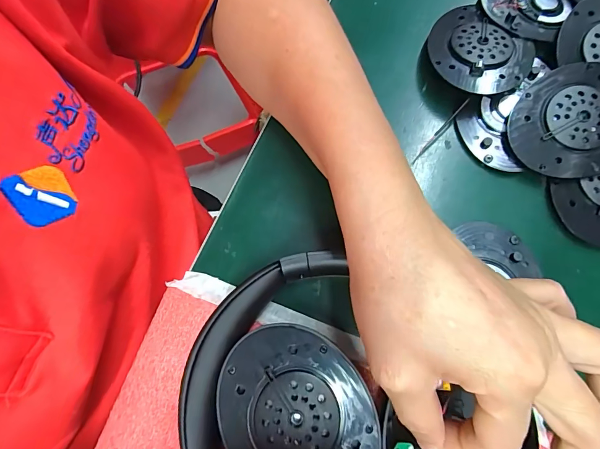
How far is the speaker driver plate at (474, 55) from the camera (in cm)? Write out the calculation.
Opposite edges: (433, 25), (521, 83)
True size ≈ 7.2 cm
Size in the image = √((521 - 433)² + (83 - 25)²) = 105 px
Focal length ≈ 360 px
Distance from the camera = focal length × true size / size in the image = 360 × 7.2 / 105 = 24.7 cm
